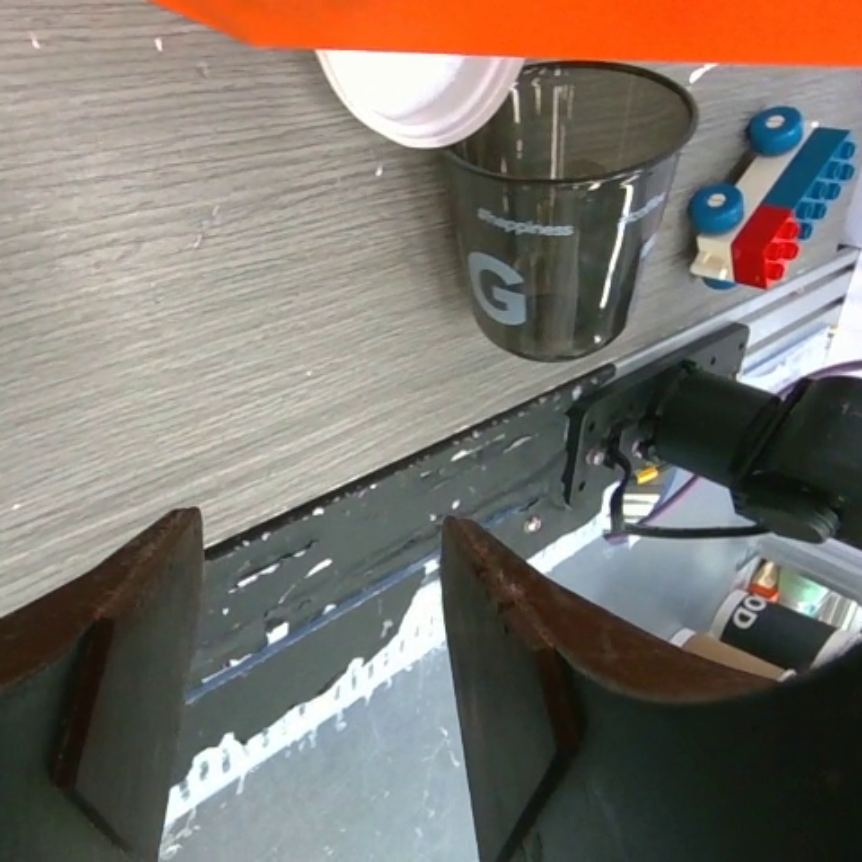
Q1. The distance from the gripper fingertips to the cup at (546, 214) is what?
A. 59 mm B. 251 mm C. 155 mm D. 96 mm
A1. C

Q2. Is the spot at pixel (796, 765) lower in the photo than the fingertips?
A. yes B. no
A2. A

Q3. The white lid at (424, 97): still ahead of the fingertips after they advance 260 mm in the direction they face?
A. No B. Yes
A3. A

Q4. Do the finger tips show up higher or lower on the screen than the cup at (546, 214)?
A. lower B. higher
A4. A

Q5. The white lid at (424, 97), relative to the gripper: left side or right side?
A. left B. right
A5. B

